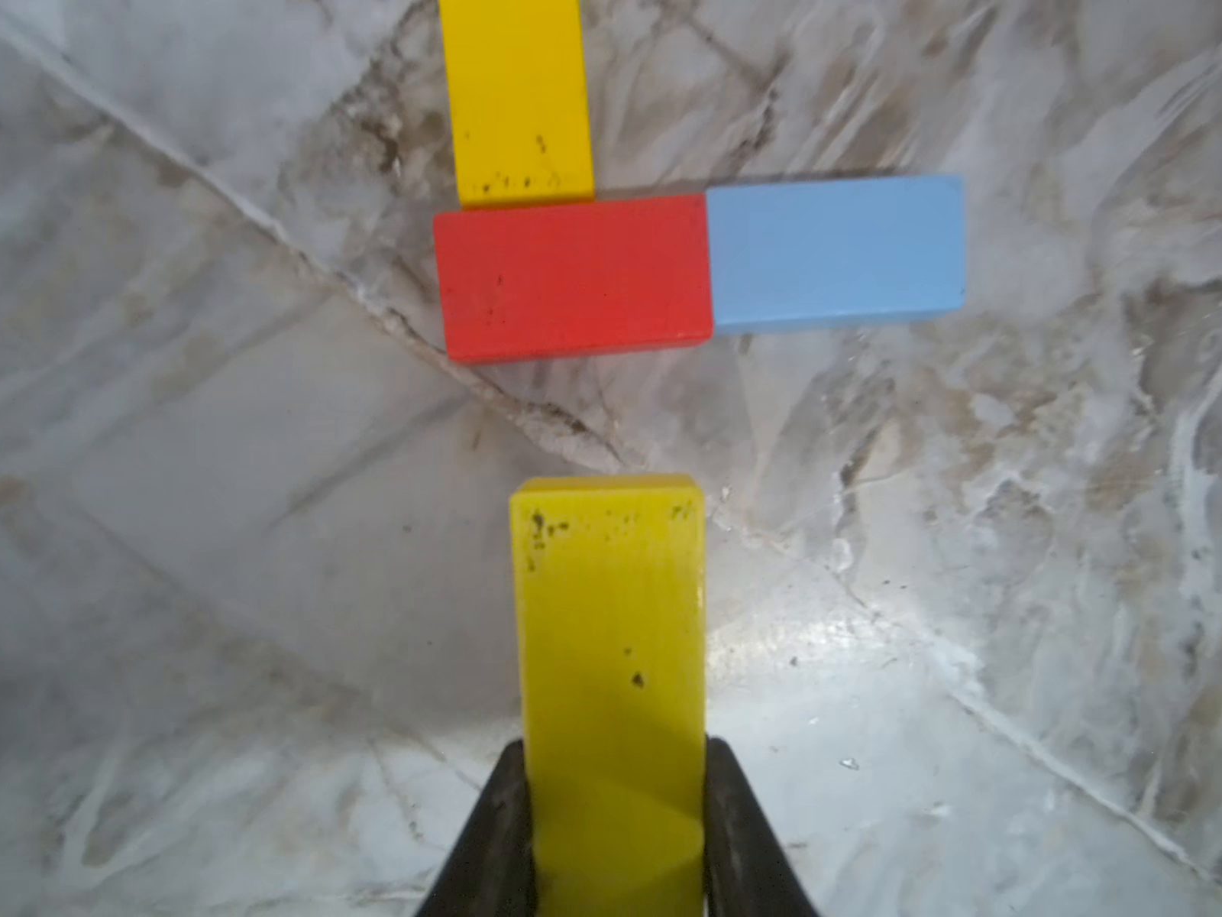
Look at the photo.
(1) which of the long yellow block seen at (609,619) and the light blue block seen at (836,249) does the camera see from farther away
Solution: I'd go with the light blue block.
(2) real length of the light blue block seen at (836,249)? (Unit: inches) Round it.
Solution: Around 2 in long.
(3) How far does the red block seen at (578,278) lie from the point of view of this shot? (Unit: inches) Round it.
Solution: I'd estimate 4 in.
